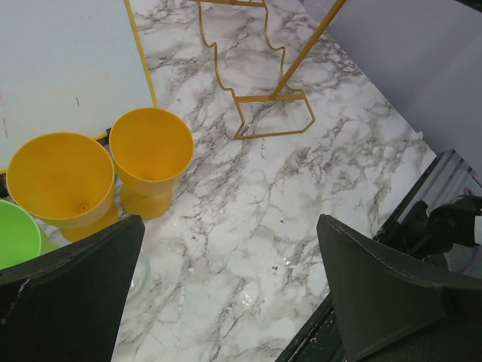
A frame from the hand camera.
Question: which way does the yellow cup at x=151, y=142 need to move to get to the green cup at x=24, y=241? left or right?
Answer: Left

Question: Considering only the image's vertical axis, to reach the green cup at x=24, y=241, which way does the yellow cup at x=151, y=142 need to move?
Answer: Down

